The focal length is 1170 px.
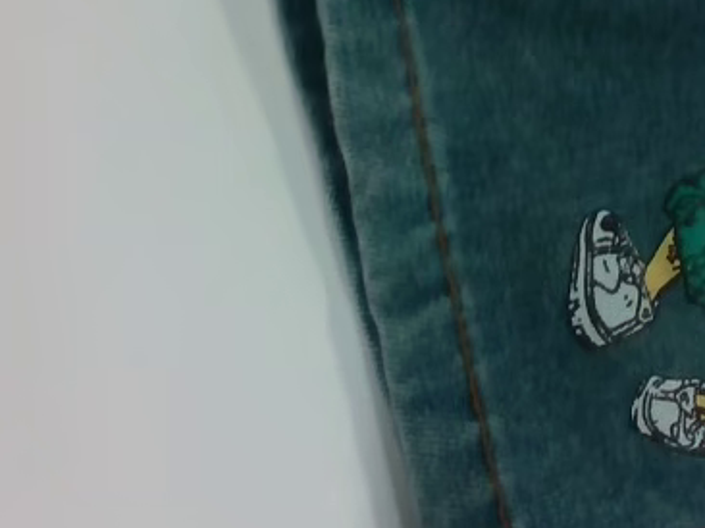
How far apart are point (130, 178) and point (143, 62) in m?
0.019

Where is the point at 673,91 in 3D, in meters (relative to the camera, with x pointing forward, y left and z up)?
(0.227, -0.063, 0.034)

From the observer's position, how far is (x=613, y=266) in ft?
0.716

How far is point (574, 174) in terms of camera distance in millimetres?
218

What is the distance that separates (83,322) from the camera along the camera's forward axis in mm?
186

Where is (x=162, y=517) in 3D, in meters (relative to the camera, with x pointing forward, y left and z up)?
(0.189, 0.029, -0.040)

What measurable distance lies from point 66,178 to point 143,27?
1.08 inches

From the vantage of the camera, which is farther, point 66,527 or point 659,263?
point 659,263

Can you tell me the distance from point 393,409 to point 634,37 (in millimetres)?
86

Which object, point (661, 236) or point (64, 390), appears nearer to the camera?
point (64, 390)

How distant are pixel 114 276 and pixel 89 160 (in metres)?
0.019

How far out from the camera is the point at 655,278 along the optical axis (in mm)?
224

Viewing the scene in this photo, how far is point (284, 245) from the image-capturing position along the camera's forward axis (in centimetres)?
19.8

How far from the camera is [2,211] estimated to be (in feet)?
0.598

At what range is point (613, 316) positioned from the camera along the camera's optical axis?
0.710 ft

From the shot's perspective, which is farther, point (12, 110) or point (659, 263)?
point (659, 263)

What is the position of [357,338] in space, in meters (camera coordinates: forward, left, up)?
(0.202, -0.001, -0.013)

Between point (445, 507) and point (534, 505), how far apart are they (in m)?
0.017

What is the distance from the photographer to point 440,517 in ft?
0.668

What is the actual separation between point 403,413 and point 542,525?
33mm

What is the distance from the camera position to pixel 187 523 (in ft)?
0.623
